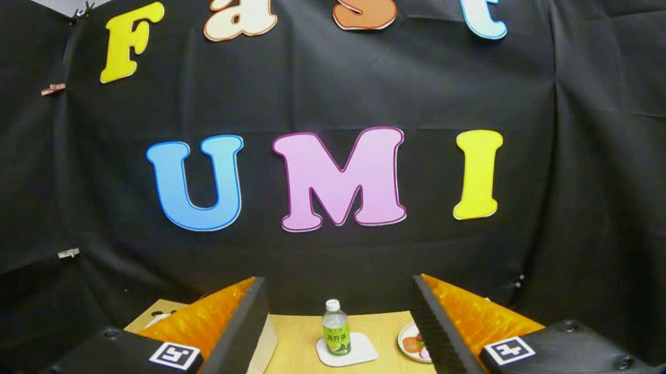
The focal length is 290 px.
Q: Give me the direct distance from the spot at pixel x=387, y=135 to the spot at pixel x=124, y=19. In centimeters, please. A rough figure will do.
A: Approximately 102 cm.
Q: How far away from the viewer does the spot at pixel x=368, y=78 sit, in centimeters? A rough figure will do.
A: Approximately 72 cm.
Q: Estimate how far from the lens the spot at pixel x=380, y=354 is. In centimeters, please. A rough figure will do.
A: Approximately 63 cm.
